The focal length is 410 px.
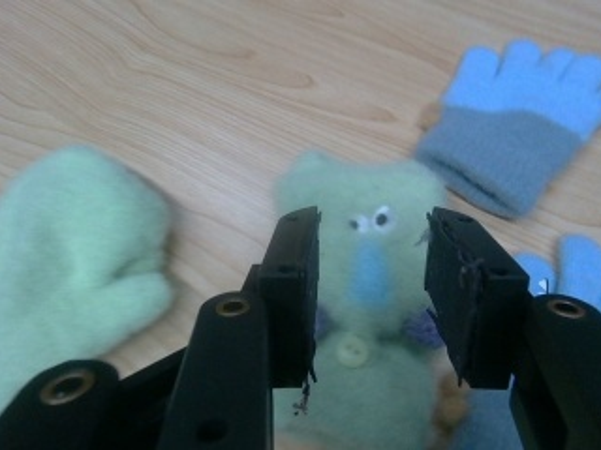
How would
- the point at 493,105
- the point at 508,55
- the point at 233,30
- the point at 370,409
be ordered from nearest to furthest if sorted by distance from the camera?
1. the point at 370,409
2. the point at 493,105
3. the point at 508,55
4. the point at 233,30

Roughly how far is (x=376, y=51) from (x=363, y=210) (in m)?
0.129

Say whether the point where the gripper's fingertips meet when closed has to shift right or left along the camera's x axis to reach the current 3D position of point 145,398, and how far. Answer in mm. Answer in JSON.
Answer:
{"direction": "left", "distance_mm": 42}

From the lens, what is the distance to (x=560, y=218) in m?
0.178

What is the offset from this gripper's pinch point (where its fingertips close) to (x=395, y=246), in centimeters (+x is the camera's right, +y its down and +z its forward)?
(1.7, 0.2, 3.7)

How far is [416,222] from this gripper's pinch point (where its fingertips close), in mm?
48

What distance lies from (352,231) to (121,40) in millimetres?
190

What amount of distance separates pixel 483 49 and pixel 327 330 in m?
0.192

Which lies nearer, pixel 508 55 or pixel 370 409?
pixel 370 409

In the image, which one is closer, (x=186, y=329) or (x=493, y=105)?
(x=186, y=329)

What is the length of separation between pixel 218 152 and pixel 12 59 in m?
0.137

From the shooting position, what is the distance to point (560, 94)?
20.1 centimetres

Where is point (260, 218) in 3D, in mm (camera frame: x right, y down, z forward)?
(-17, -3, 184)

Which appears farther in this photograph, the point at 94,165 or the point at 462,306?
the point at 94,165

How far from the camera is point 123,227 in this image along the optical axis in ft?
0.504

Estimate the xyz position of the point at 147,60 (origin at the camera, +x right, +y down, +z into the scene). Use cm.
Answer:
(-8.5, -9.3, 23.7)

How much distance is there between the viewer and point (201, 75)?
9.04 inches

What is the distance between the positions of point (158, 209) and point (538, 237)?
16.2cm

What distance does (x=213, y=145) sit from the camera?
0.205 meters

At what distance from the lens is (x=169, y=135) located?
0.685 ft

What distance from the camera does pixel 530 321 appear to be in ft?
0.214

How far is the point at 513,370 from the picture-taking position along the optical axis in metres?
0.070

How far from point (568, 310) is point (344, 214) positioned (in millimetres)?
97

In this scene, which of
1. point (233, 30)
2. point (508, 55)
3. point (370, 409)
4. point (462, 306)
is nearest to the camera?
point (462, 306)

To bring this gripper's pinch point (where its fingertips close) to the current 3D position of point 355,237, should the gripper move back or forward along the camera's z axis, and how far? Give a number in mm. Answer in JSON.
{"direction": "forward", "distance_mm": 41}

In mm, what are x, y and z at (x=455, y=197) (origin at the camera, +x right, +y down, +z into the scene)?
(73, -13, 185)

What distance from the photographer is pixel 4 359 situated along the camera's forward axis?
0.450 feet
